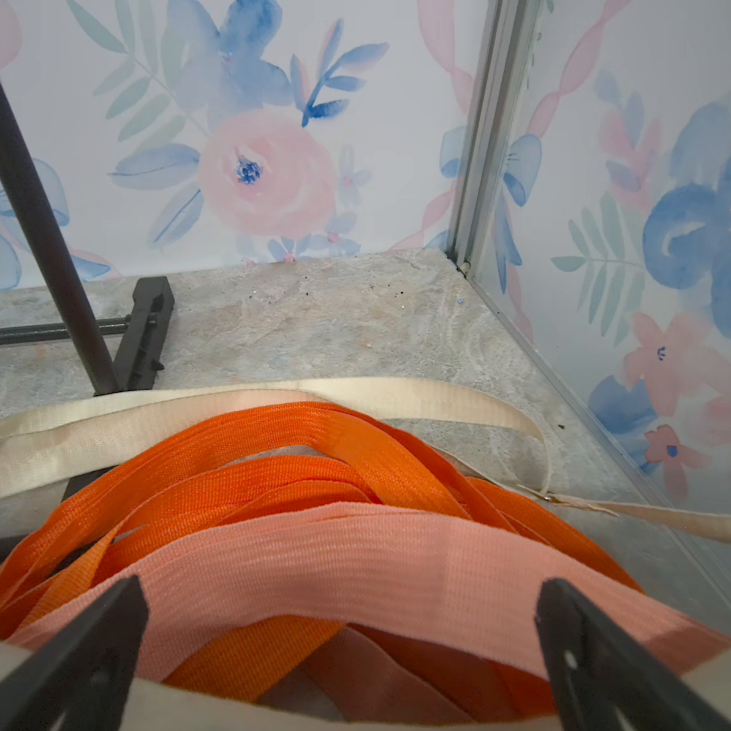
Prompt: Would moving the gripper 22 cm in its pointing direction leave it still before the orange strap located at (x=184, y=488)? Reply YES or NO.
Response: NO.

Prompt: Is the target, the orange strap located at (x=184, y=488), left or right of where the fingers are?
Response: left

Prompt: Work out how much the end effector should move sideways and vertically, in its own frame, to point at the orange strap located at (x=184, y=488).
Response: Left: 8.3 cm, then down: 5.4 cm.

